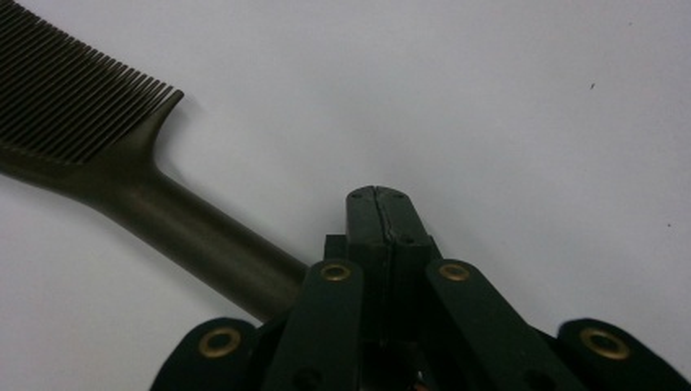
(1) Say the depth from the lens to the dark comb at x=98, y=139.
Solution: 9.5 cm
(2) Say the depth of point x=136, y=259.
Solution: 10.6 cm
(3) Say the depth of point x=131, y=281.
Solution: 10.4 cm
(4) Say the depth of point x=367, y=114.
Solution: 12.8 cm
